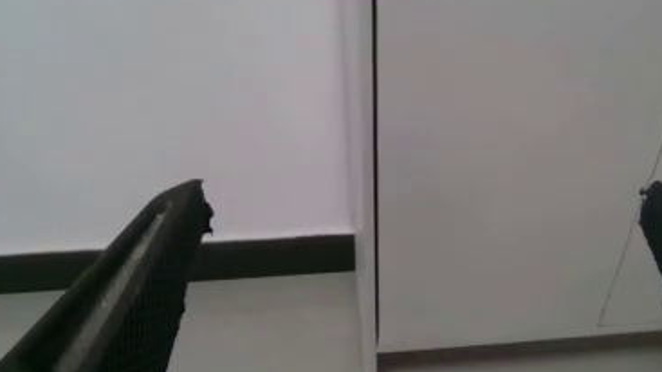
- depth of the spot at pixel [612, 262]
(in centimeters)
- It's 45.6 cm away.
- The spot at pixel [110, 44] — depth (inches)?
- Depth: 21.9 in.
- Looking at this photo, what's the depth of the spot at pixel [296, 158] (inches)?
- Estimated at 24.5 in.
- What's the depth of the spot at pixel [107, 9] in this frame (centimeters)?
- It's 53.9 cm away.
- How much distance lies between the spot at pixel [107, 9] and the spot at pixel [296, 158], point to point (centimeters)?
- Just about 22.0 cm.
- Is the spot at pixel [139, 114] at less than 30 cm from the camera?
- nope
